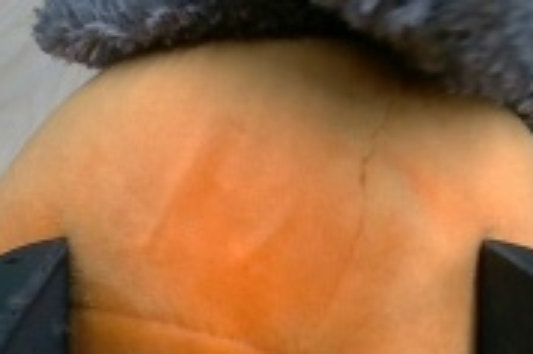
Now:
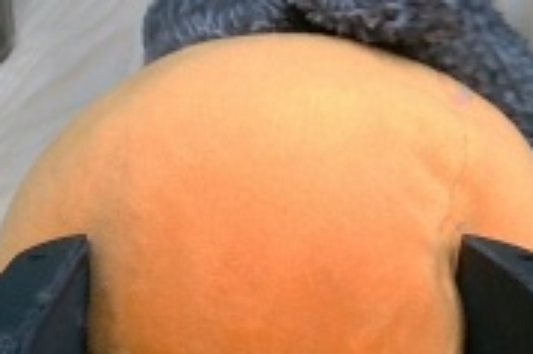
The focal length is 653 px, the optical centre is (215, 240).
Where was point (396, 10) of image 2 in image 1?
moved
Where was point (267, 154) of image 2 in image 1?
[165, 163]
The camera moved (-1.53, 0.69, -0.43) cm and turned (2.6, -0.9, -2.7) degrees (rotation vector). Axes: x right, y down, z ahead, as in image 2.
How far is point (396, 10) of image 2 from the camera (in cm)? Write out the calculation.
Match in image 1: it moved, so can't triangulate
Depth by eye: about 14.8 cm
